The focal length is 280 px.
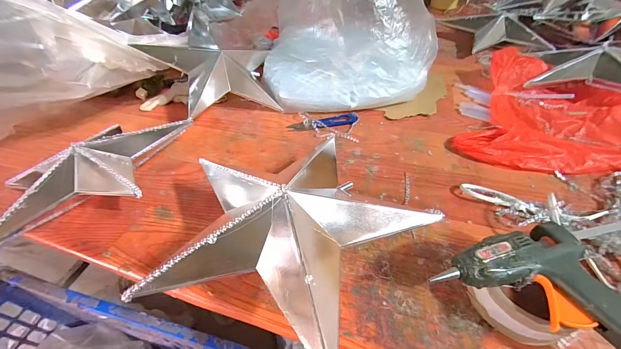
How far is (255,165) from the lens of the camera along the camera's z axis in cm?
42.1

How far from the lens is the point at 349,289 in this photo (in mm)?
286

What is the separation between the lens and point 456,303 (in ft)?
0.90

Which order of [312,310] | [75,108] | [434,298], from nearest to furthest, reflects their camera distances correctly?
[312,310]
[434,298]
[75,108]

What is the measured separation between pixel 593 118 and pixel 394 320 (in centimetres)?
49.1

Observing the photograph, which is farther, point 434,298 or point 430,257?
point 430,257

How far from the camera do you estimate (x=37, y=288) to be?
24.17 inches

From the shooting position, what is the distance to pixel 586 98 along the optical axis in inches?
20.65

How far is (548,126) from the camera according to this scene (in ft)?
1.46

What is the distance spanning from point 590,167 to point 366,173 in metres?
0.30

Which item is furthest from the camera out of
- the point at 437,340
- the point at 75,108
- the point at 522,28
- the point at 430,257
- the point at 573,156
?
the point at 522,28

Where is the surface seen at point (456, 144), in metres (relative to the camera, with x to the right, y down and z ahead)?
(0.222, -0.045, 0.432)

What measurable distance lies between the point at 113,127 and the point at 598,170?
0.73 meters

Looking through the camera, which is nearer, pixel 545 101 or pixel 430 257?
pixel 430 257

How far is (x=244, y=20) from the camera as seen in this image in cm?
63.0

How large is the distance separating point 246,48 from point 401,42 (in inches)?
13.24

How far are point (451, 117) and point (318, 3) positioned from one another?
0.30 m

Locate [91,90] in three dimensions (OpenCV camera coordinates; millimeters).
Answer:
(-327, -125, 423)

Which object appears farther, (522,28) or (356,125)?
(522,28)

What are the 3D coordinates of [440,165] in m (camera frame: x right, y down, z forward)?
(0.189, -0.013, 0.412)

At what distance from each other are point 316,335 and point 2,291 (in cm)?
86.1

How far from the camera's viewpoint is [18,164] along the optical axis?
1.493 feet

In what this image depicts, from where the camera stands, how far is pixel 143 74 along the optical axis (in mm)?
484
